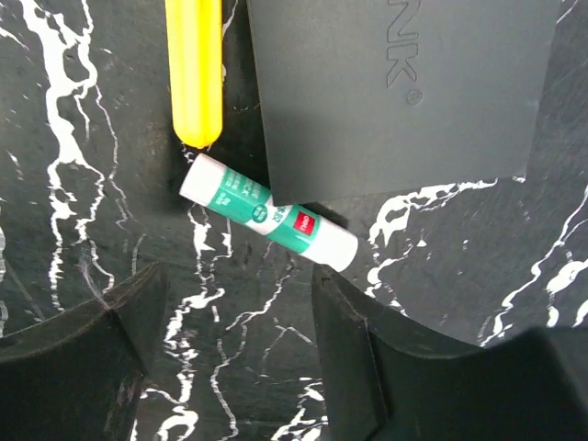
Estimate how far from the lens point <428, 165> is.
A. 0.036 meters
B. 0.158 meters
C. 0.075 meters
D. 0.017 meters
B
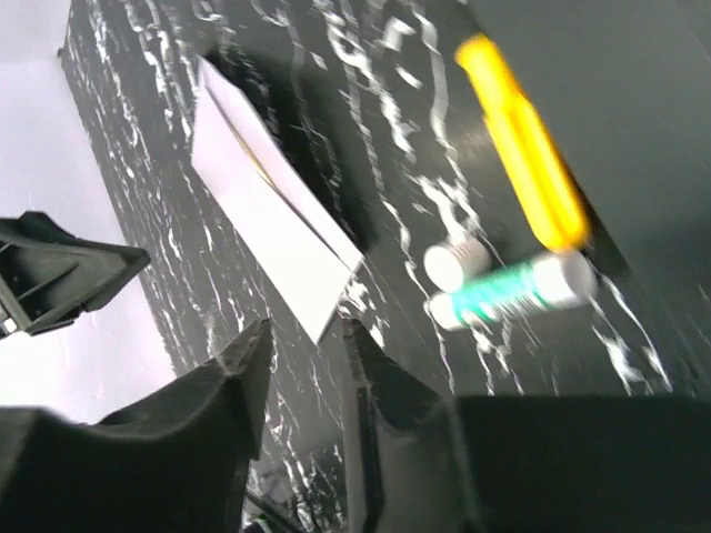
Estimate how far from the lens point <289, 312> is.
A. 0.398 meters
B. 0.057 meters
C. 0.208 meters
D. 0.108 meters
A
